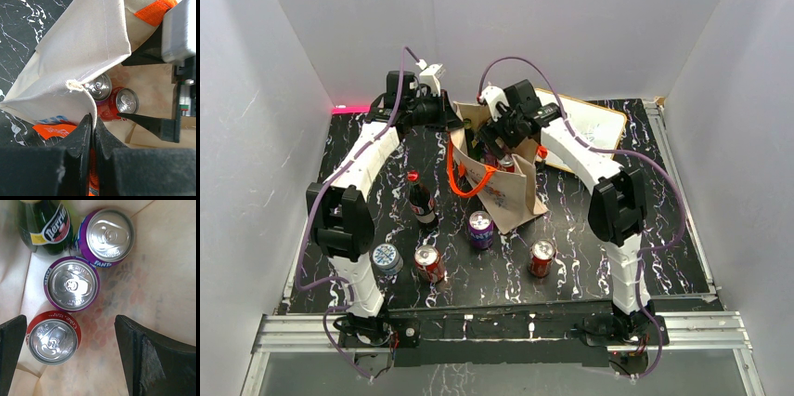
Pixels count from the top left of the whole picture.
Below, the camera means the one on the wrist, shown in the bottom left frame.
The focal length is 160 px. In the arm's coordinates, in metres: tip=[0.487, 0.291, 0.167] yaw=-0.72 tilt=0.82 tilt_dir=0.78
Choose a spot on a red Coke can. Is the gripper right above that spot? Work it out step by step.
Red Coke can: pixel (53, 339)
Where the gripper would land: (69, 313)
Offset right in the picture ~ -0.018 m
Offset up in the picture ~ -0.029 m
Picture right, in the arm's axes = (cos(yaw), sin(yaw)) = (cos(-0.72), sin(-0.72)) = (0.752, -0.659)
Picture up, in the arm's axes = (-sin(yaw), cos(yaw)) = (0.659, 0.752)
Move = offset right * picture right + offset up * picture up = -0.018 * (0.752, -0.659) + (-0.029) * (0.659, 0.752) = (-0.033, -0.010) m
New position = tip + move = (0.487, 0.291) + (-0.033, -0.010) = (0.454, 0.281) m
Distance to move = sqrt((-0.033)**2 + (-0.010)**2) = 0.034 m
Lined up (within 0.02 m)? 0.034 >= 0.02, so no
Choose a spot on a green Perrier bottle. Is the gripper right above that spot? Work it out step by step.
Green Perrier bottle: pixel (47, 228)
Where the gripper would land: (69, 313)
Offset right in the picture ~ -0.022 m
Offset up in the picture ~ 0.083 m
Picture right, in the arm's axes = (cos(yaw), sin(yaw)) = (cos(-0.72), sin(-0.72)) = (0.752, -0.659)
Picture up, in the arm's axes = (-sin(yaw), cos(yaw)) = (0.659, 0.752)
Move = offset right * picture right + offset up * picture up = -0.022 * (0.752, -0.659) + 0.083 * (0.659, 0.752) = (0.038, 0.077) m
New position = tip + move = (0.487, 0.291) + (0.038, 0.077) = (0.525, 0.368) m
Distance to move = sqrt(0.038**2 + 0.077**2) = 0.086 m
Lined up (within 0.02 m)? 0.086 >= 0.02, so no
